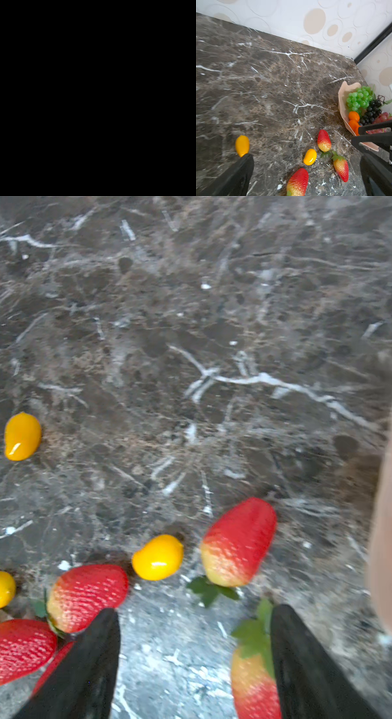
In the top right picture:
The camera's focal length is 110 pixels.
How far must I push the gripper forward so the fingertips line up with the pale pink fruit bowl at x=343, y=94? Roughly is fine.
34 cm
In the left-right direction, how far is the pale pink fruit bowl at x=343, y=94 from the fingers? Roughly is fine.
15 cm right
